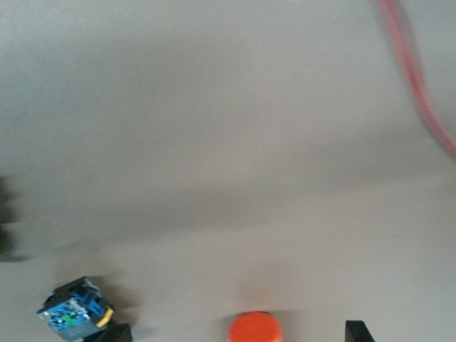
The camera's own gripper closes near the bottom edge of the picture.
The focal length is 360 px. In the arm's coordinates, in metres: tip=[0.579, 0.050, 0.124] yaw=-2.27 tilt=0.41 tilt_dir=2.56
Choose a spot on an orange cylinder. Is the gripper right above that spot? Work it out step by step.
Orange cylinder: pixel (255, 334)
Spot straight below the gripper: (240, 194)
Gap right in the image ≈ 0.007 m
Gap up in the image ≈ -0.125 m
Image right, in the arm's axes = (cos(yaw), sin(yaw)) = (cos(-2.27), sin(-2.27)) = (-0.644, -0.765)
Image up, in the arm's axes = (-sin(yaw), cos(yaw)) = (0.765, -0.644)
Move = gap right × image right + gap up × image up = 0.007 × (-0.644, -0.765) + (-0.125) × (0.765, -0.644) = (-0.100, 0.075) m
Target = tip + move = (0.579, 0.050) + (-0.100, 0.075) = (0.479, 0.125) m
Length of the move = √((-0.100)² + 0.075²) = 0.125 m
Lined up (within 0.02 m)? 0.125 ≥ 0.02, so no
